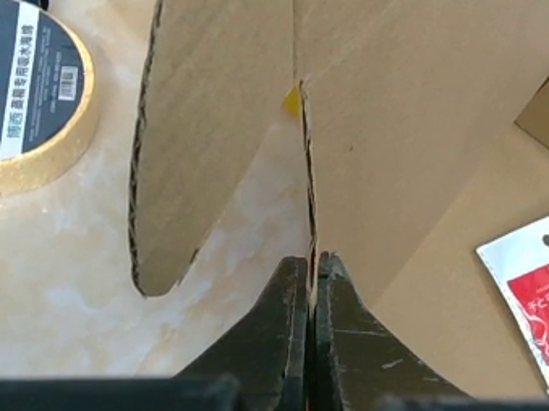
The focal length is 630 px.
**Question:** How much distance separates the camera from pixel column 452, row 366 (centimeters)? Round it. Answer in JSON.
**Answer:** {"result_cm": 35}

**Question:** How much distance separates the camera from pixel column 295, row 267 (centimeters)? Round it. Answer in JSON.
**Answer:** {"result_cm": 13}

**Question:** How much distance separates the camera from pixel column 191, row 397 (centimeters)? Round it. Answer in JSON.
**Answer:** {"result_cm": 3}

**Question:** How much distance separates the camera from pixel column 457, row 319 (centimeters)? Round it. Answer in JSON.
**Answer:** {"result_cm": 36}

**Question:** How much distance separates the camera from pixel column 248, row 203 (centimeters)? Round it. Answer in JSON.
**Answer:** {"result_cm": 37}

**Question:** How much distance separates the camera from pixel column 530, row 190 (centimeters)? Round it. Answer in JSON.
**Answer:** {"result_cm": 41}

